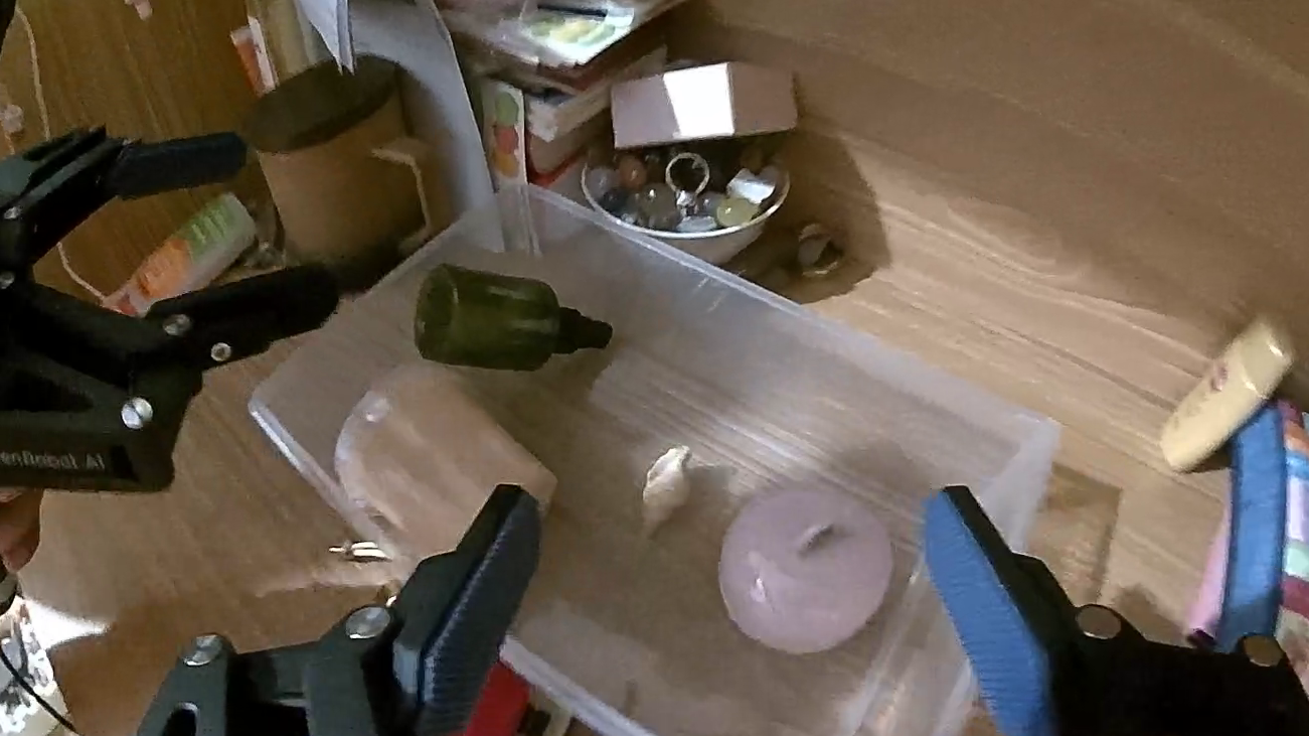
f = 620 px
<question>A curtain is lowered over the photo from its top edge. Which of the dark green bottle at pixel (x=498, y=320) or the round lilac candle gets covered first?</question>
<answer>The dark green bottle</answer>
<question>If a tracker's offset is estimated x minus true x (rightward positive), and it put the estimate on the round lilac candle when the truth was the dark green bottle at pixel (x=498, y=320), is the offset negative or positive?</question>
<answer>Positive</answer>
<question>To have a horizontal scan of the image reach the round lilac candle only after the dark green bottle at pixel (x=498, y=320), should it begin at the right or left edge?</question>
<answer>Left</answer>
